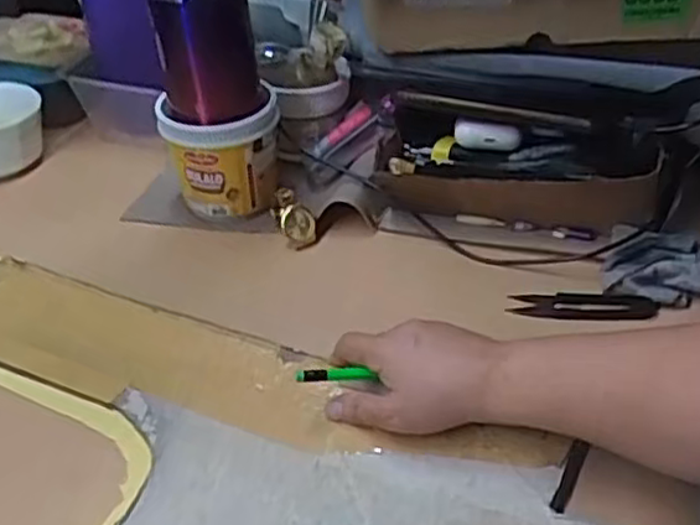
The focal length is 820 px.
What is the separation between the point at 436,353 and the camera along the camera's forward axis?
452 millimetres

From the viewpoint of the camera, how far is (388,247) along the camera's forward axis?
647mm

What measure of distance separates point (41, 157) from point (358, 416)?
1.473 feet

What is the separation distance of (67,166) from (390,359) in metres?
0.42

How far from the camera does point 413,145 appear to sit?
67.4 cm

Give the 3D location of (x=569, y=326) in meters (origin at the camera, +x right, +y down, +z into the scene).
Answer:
(0.153, 0.044, 0.558)

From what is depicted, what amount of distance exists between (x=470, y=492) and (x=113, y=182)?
1.452 ft

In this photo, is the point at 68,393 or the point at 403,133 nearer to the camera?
the point at 68,393

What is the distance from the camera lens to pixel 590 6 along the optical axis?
646 millimetres

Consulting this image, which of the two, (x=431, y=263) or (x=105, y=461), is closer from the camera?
(x=105, y=461)

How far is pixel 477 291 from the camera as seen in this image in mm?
605

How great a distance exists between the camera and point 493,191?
0.61 meters

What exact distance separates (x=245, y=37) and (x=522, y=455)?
0.37m

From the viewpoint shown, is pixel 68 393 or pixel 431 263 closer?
pixel 68 393

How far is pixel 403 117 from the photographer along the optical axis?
643 millimetres

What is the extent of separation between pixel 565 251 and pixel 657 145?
10.6 cm

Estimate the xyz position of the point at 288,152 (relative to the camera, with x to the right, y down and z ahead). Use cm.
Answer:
(-5.3, -9.5, 71.3)

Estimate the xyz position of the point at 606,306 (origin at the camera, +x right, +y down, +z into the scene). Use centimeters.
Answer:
(18.1, 3.1, 56.1)

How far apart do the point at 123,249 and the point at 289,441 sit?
9.57 inches

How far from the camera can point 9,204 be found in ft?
2.34

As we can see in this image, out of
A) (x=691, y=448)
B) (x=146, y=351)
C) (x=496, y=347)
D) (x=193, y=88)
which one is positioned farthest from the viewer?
(x=193, y=88)

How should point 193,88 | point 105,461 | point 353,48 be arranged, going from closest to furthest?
point 105,461, point 193,88, point 353,48

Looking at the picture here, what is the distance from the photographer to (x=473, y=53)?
0.65m
